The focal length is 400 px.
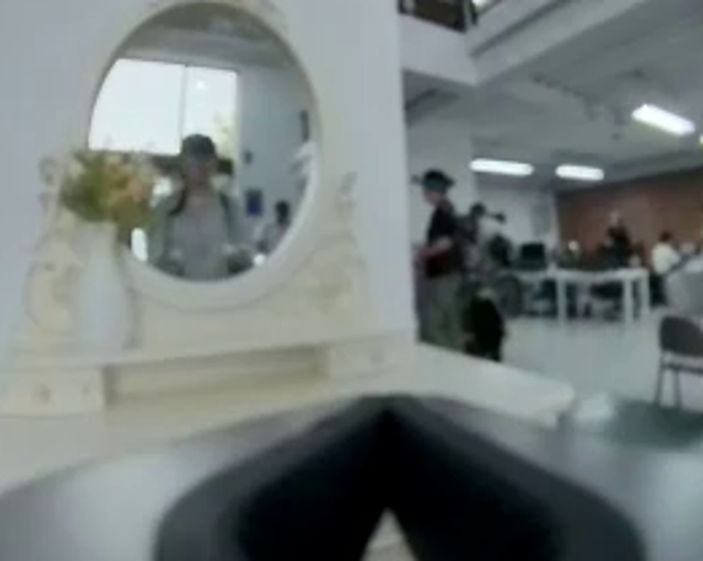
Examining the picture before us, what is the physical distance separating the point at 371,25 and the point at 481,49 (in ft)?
8.065

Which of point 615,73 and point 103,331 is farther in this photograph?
point 615,73

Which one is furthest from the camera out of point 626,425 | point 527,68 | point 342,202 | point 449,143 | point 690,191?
point 690,191

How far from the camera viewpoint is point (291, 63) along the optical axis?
78.5cm

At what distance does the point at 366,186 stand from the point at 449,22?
120.86 inches

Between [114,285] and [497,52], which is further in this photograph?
[497,52]

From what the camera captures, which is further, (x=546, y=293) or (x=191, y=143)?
(x=546, y=293)

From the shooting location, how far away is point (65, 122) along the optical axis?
598 mm

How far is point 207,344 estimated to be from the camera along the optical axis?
67.1 cm

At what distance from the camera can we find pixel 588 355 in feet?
11.681

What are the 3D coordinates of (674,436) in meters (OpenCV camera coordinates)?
(1.533, 0.829, 1.623)

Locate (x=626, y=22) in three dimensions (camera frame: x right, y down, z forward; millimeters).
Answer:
(1711, -1527, 1830)

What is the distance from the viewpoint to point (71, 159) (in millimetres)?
522

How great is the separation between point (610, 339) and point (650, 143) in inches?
136.23

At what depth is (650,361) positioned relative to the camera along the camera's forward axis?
3082mm

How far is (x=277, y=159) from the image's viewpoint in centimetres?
80.1

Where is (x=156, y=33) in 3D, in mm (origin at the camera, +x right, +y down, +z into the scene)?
(-397, -471, 660)

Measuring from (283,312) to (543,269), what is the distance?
5.923 m

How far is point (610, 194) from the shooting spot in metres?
5.725

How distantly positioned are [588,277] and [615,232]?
2.596 ft

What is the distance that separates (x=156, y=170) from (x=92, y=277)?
0.236 meters

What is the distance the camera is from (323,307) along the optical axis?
82.7 centimetres

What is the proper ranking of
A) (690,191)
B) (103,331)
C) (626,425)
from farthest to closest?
1. (690,191)
2. (626,425)
3. (103,331)
